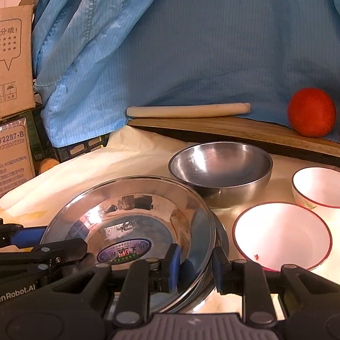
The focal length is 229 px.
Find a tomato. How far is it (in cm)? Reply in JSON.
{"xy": [311, 111], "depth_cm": 25.6}
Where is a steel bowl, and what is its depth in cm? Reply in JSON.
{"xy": [221, 167], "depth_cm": 30.1}
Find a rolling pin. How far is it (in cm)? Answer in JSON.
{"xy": [188, 110], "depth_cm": 37.2}
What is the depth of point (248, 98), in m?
0.359
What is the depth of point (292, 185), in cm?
24.1
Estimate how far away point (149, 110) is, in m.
0.400
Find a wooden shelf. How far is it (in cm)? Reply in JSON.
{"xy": [254, 130], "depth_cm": 31.3}
